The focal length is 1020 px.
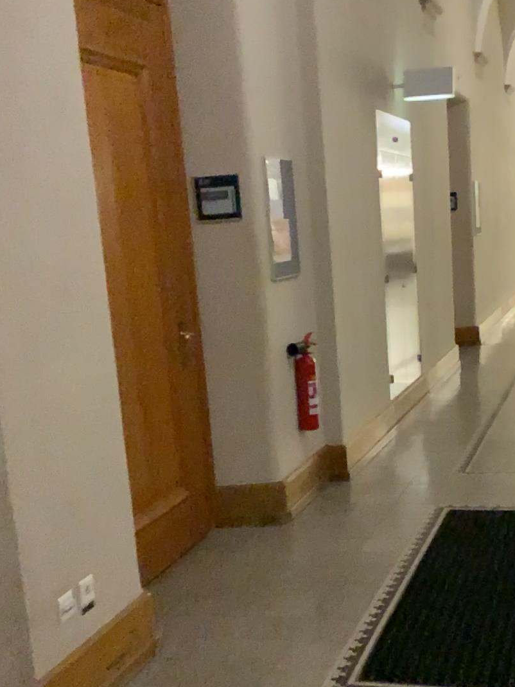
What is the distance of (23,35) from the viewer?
311cm

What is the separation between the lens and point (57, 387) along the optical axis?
3.15 meters

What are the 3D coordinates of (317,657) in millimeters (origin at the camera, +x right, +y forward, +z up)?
(206, 3444, -1085)

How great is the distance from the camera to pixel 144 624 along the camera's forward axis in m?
3.65

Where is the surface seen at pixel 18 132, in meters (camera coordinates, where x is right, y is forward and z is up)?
(-0.69, 3.06, 0.61)

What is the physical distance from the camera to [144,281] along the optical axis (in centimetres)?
443

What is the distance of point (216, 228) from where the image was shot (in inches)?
198

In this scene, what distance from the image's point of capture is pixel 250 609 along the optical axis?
3.98 metres

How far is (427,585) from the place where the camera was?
4053 mm

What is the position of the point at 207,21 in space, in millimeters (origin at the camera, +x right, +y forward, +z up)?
(-230, 4879, 1480)

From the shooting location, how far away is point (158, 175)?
181 inches

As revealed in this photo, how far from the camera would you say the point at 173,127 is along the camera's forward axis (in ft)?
15.9
